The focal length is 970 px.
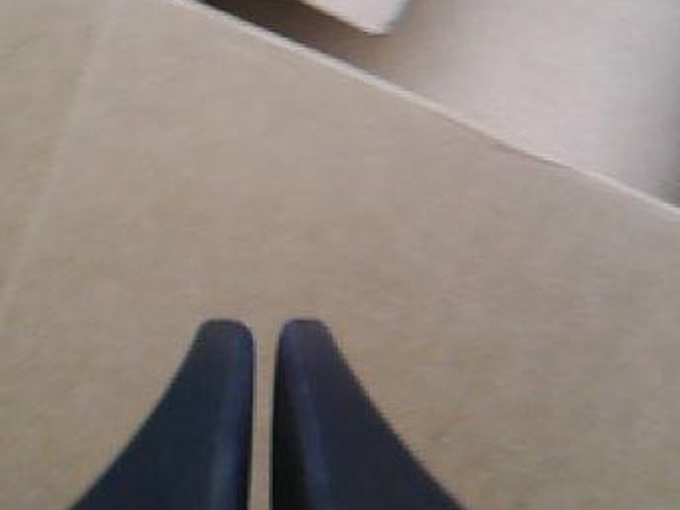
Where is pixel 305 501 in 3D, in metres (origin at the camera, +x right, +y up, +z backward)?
(-0.003, -0.021, -0.086)

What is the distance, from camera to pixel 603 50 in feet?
1.341

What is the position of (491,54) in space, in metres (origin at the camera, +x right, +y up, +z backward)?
(0.064, 0.084, -0.411)

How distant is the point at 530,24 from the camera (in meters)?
0.412

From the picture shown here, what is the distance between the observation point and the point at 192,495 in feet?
0.271

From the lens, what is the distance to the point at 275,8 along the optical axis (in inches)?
16.45

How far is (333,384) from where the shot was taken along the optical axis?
0.103 meters

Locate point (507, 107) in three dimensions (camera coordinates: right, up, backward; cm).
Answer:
(6.9, 6.1, -40.7)

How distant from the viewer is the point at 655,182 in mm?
399

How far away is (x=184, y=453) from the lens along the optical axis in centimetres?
8.9

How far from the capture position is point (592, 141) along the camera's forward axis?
1.322 feet

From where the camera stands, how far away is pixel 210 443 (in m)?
0.091
